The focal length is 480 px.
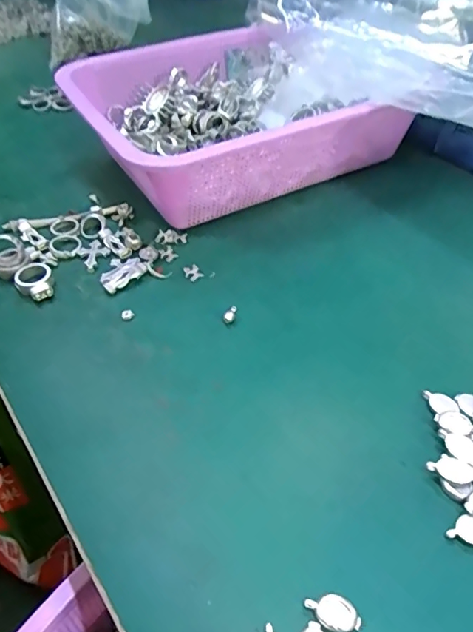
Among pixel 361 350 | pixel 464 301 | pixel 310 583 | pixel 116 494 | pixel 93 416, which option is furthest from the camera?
pixel 464 301

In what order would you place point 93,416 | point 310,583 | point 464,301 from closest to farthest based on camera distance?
point 310,583
point 93,416
point 464,301

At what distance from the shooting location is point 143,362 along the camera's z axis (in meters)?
0.312

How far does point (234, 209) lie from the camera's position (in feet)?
1.352

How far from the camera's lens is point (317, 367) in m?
0.305

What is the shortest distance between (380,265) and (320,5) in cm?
35.2

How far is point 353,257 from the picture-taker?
38.4cm

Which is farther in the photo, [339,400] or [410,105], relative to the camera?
[410,105]

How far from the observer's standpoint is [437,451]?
26.2cm

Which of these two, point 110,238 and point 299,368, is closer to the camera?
point 299,368

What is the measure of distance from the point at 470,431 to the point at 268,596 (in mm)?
138

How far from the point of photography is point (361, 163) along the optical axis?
462 mm

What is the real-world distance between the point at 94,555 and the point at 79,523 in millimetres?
18

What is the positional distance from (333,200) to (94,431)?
0.288 m

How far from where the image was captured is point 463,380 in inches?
11.70

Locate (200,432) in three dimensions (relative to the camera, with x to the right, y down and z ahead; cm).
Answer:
(-2.1, 6.7, 27.9)

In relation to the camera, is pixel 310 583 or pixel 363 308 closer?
pixel 310 583

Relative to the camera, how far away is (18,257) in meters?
0.362

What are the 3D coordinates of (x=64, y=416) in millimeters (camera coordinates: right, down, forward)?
(-101, 59, 284)

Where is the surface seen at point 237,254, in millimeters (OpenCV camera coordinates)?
(1, -48, 384)

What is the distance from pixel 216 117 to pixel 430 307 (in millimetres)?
280

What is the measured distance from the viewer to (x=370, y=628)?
20.5 cm

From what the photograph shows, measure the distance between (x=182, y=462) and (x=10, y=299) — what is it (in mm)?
185
